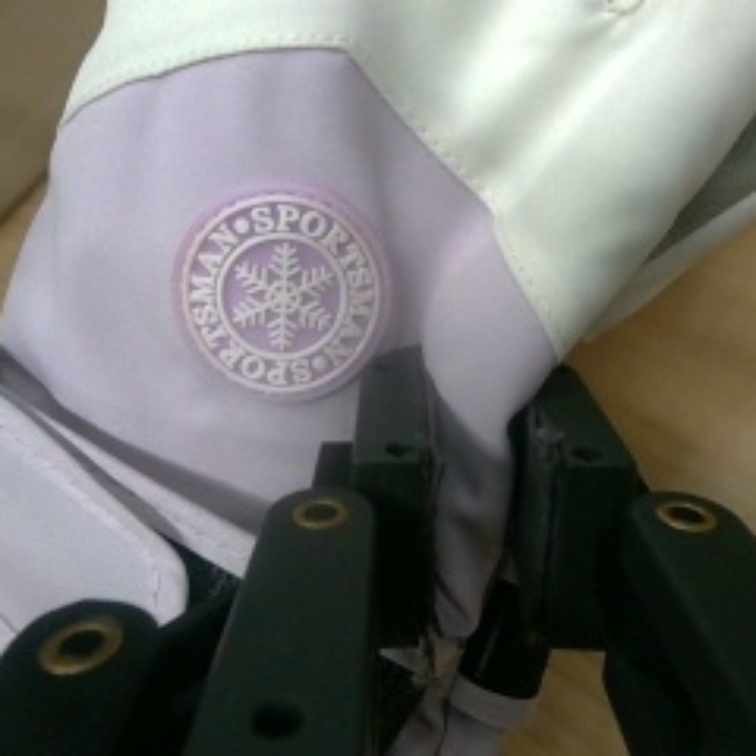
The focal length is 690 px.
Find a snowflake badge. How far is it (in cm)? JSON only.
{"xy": [275, 294], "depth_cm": 9.0}
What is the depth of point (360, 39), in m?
0.085
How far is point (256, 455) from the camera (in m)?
0.096
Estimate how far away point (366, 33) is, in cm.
8.5
